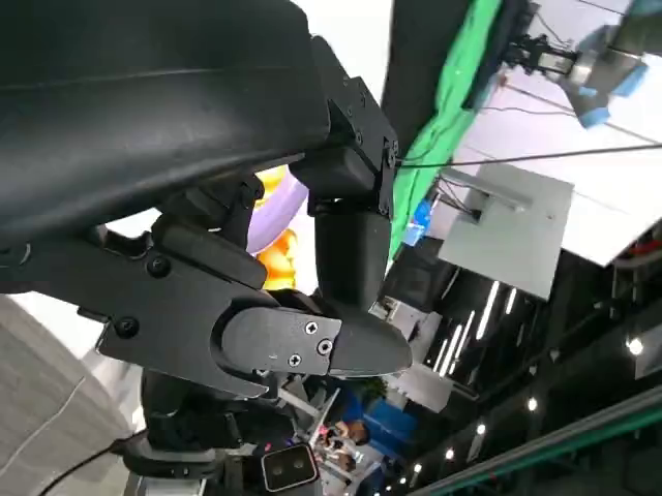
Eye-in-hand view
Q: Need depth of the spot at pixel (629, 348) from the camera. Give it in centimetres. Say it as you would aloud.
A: two hundred fifty-six centimetres
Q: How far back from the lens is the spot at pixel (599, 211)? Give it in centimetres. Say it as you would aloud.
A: one hundred sixty-eight centimetres
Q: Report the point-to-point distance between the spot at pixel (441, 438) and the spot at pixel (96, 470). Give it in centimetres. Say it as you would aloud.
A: three hundred ninety centimetres
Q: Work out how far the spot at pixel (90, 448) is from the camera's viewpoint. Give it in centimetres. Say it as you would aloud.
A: one hundred forty centimetres
